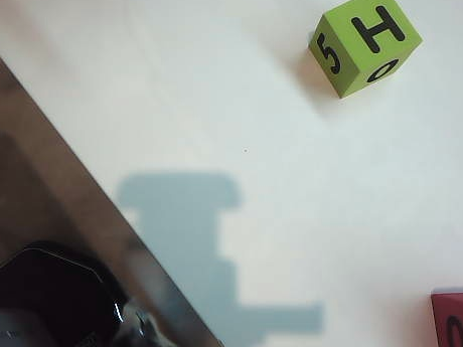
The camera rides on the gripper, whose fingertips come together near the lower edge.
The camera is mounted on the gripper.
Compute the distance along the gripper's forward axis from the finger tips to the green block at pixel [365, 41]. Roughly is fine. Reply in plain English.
Roughly 25 cm ahead of the tips.

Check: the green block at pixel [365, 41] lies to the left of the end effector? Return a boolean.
False

